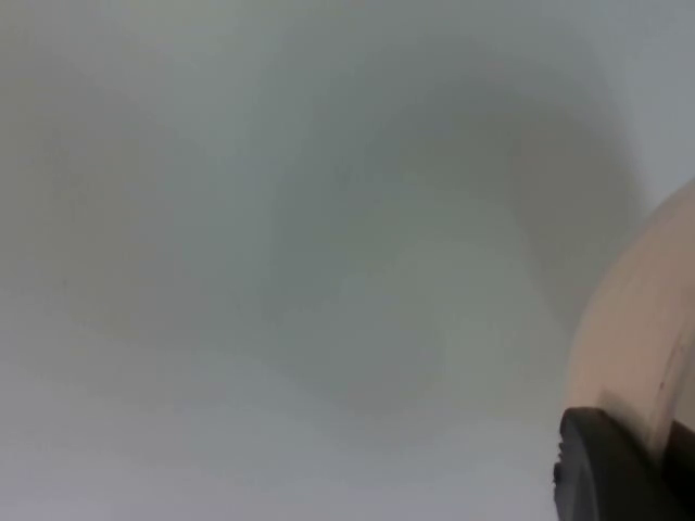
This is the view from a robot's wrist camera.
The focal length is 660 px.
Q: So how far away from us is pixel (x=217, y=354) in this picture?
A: 228 millimeters
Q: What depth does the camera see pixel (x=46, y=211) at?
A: 216 millimeters
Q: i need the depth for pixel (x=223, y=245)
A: 227 millimeters
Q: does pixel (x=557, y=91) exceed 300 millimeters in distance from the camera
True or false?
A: false
